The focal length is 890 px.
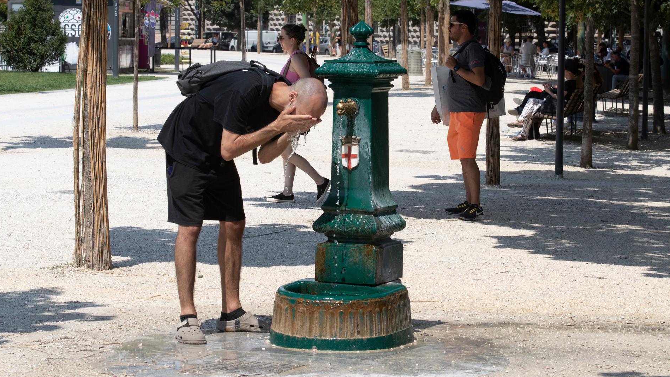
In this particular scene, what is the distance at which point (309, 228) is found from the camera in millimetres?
7867

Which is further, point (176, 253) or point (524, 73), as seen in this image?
point (524, 73)

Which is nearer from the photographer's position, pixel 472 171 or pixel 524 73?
pixel 472 171

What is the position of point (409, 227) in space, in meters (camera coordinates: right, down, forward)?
(0.67, 0.35, 8.03)

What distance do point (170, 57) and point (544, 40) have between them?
19.6 m

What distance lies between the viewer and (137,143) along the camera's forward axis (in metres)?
14.0

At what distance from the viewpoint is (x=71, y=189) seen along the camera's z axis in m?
9.53

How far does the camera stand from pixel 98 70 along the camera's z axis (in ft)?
20.4

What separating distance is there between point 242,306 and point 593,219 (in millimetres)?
4408

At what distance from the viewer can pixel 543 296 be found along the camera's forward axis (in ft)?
18.6

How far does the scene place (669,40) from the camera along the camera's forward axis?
87.3 ft

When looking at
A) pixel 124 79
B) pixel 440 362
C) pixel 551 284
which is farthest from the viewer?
pixel 124 79

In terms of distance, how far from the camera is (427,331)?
15.7ft

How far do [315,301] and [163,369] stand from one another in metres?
0.78

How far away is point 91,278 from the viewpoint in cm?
604

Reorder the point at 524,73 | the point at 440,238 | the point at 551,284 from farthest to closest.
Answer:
the point at 524,73, the point at 440,238, the point at 551,284

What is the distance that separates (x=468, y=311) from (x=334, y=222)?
1.29 m

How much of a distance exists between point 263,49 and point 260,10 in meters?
4.76

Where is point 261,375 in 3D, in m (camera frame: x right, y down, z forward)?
(-0.32, 0.82, 3.90)

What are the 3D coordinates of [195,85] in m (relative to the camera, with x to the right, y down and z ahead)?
(-0.70, -0.52, 4.47)

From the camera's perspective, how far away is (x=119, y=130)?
1569cm

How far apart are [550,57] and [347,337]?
3251 centimetres

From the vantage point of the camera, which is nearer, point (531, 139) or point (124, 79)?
point (531, 139)
